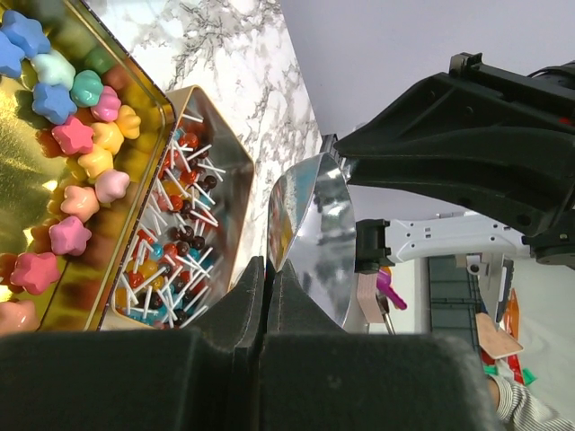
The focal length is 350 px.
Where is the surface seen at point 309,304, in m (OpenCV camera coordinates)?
(0.005, 0.022, 0.091)

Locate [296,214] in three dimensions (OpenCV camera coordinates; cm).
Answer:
(0.2, -0.2, 14.3)

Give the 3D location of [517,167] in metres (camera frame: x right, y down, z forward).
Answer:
(0.126, -0.029, 0.192)

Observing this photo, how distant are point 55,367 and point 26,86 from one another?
9.39 inches

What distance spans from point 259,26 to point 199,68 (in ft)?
0.65

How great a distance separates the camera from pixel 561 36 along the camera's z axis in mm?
581

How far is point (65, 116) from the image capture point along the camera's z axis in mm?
208

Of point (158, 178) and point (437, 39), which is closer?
point (158, 178)

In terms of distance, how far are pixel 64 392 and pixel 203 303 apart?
293 mm

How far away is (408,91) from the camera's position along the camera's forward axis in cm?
23.0

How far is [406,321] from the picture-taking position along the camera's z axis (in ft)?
8.61

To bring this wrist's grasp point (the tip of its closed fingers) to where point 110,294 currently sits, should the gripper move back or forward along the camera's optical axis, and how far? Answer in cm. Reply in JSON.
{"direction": "forward", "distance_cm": 4.4}

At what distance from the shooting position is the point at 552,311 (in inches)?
99.38

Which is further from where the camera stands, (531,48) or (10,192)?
(531,48)

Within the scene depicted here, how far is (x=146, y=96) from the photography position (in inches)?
9.56

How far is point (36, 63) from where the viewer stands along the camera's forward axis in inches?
7.93

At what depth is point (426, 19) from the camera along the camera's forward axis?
24.24 inches

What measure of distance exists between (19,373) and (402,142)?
0.21 m

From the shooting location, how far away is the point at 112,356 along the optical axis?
0.03 metres

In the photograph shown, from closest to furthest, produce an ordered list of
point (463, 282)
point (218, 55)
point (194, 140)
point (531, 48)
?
point (194, 140)
point (218, 55)
point (531, 48)
point (463, 282)

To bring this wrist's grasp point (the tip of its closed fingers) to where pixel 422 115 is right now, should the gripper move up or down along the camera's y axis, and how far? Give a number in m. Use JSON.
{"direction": "up", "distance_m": 0.083}

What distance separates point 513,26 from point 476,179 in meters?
0.56

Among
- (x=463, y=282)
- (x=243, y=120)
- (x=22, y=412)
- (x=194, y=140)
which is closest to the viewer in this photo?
(x=22, y=412)

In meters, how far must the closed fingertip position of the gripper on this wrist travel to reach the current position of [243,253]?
0.29

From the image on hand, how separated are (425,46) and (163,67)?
20.65 inches

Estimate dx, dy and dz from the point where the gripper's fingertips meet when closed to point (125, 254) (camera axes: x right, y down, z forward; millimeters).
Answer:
(-89, 1, 54)

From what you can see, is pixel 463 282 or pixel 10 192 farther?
pixel 463 282
